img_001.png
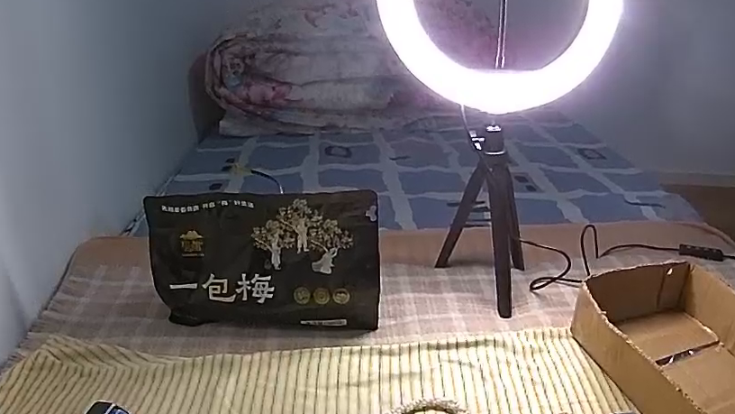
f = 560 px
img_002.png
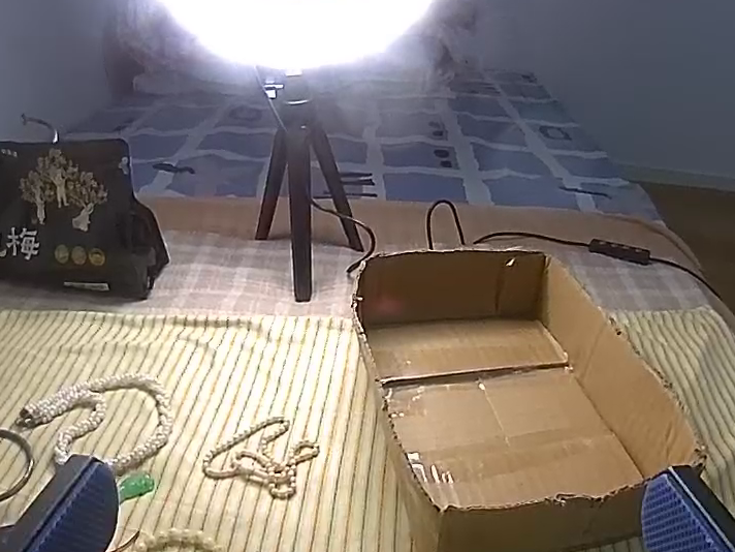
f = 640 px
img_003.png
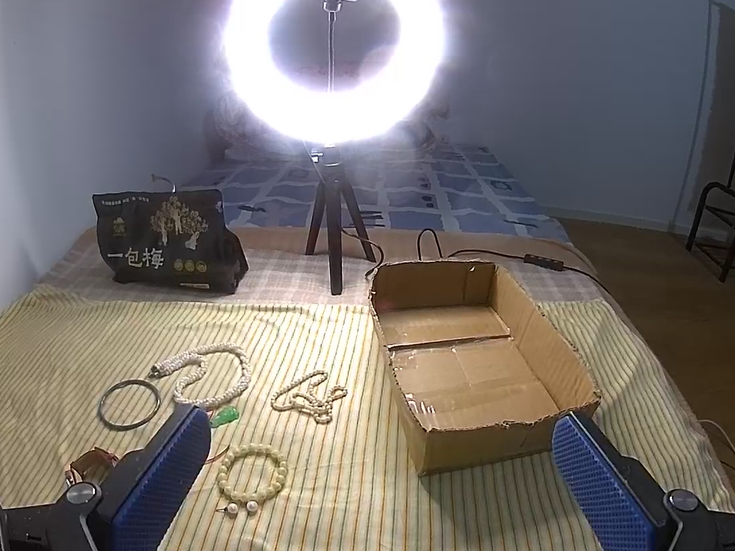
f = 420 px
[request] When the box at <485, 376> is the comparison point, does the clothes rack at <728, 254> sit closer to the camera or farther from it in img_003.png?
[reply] farther
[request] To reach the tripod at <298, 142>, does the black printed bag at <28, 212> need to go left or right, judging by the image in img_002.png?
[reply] right
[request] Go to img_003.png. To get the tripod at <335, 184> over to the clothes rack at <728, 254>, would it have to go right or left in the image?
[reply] right
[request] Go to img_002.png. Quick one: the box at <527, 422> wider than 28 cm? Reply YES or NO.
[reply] NO.
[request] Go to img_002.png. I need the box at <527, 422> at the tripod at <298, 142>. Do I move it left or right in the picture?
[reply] left
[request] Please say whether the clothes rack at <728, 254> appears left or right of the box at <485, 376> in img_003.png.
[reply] right
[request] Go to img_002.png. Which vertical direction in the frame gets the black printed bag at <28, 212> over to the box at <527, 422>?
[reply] down
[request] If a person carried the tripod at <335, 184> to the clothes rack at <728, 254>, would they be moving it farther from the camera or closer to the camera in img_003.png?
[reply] farther
